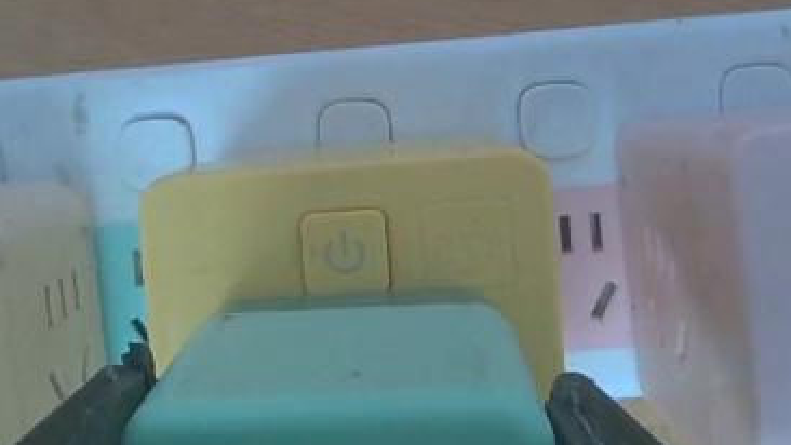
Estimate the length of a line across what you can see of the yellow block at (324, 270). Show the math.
Physical size ≈ 5.8 cm
Edges: (143, 270), (556, 270)
Apparent size = 556 - 143 = 413 px
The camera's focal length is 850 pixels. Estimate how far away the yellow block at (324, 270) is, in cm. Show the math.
Depth = focal length × physical size / apparent size = 850 × 5.8 / 413 = 11.9 cm
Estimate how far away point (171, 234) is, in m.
0.120
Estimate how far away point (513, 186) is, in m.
0.117
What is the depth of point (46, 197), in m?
0.161
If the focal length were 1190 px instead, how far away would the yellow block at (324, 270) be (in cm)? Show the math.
Depth = focal length × physical size / apparent size = 1190 × 5.8 / 413 = 16.7 cm
